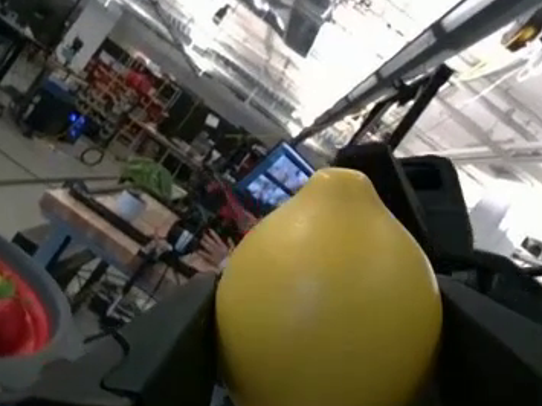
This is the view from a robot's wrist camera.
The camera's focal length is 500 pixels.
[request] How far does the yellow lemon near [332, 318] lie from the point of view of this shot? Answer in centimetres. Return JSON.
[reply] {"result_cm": 8}
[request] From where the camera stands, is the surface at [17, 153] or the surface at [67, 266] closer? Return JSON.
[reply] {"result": "surface at [67, 266]"}
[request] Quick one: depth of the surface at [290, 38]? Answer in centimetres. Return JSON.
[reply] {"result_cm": 519}
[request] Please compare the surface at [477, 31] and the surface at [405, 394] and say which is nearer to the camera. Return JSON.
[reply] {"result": "surface at [405, 394]"}
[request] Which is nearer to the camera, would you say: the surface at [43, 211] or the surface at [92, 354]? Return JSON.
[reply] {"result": "surface at [92, 354]"}
